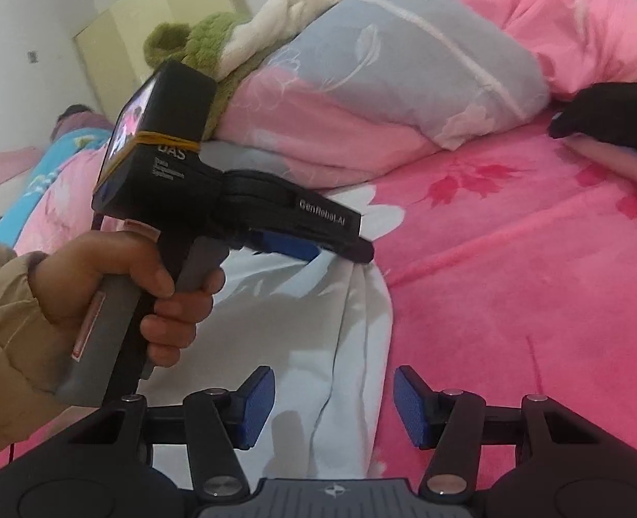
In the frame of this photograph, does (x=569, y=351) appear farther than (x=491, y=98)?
No

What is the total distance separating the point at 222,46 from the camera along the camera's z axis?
0.46 meters

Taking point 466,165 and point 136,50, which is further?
point 136,50

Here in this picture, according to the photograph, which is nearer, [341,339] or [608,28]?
[341,339]

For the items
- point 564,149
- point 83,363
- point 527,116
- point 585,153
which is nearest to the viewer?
point 83,363

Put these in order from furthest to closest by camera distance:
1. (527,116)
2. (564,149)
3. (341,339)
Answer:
(527,116) > (564,149) > (341,339)

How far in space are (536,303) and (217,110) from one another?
1.531 feet

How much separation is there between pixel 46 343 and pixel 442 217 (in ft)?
1.12

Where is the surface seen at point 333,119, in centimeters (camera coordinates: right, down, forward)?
(1.8, -18.1, 47.6)

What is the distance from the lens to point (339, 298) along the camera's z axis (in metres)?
0.24

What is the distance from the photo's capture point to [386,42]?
431mm

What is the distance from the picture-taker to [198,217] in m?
0.20

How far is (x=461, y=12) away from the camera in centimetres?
41.2

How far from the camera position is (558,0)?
1.256 ft

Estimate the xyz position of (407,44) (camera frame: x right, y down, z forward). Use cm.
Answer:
(11.0, -27.6, 42.8)

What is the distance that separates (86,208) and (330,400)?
1.906 ft

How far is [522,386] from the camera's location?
0.16 metres

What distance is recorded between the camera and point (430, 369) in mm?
195

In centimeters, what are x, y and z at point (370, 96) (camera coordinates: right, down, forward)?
(6.3, -20.5, 45.0)

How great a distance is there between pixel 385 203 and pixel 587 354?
12.46 inches

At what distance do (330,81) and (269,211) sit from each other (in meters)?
0.32

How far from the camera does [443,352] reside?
0.665ft

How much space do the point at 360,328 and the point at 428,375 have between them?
5.0 cm
